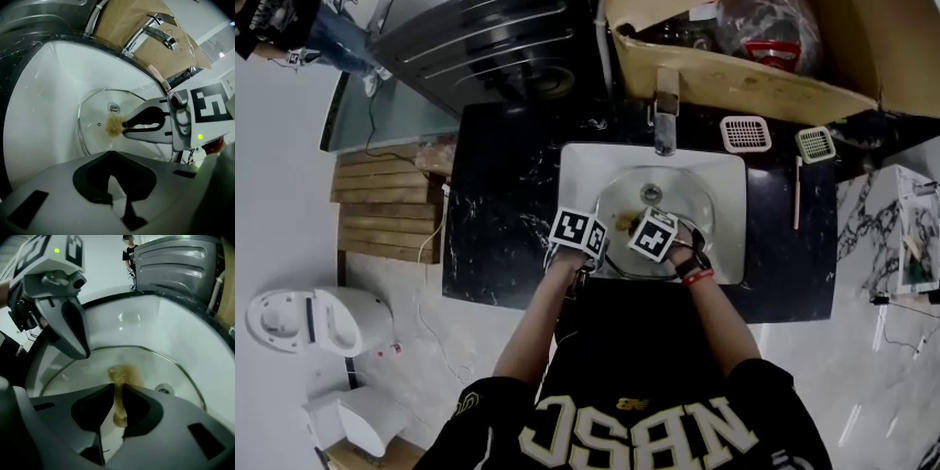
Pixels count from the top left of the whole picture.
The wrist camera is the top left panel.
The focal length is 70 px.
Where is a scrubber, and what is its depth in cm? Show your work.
Location: (112, 126)
Opposite edges: (111, 113), (121, 133)
Size in pixels = sqrt((121 - 111)^2 + (133 - 113)^2) = 22 px
Physical size ≈ 5.1 cm
Depth = focal length * physical size / size in pixels = 70 * 5.1 / 22 = 16.2 cm
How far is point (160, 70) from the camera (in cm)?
32.4
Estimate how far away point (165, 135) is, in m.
0.098
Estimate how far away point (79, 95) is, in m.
0.185
